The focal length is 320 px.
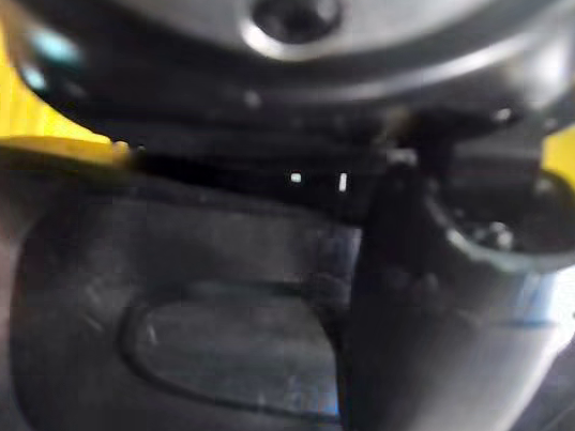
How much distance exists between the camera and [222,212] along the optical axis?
0.10m

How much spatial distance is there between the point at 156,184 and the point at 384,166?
64 mm

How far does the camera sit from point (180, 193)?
9.3 centimetres

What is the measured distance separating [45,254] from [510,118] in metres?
0.13

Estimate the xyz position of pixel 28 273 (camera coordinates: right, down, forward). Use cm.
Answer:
(-8.7, 2.0, 10.9)

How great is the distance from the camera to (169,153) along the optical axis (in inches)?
2.59

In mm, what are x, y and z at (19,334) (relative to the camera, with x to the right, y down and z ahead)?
(-95, 42, 112)

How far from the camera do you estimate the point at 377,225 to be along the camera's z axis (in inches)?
2.45

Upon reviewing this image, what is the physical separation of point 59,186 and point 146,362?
63 millimetres

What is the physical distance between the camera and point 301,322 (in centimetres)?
10.0

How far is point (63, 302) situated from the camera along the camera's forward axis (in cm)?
10.9

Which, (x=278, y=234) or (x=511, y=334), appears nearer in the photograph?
(x=511, y=334)

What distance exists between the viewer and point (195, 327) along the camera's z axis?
4.10 inches

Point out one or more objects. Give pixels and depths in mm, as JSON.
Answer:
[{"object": "housing", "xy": [178, 339], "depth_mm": 105}]

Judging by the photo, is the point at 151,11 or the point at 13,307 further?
the point at 13,307

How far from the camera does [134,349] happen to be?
0.11m

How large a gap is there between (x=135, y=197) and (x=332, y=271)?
63 mm
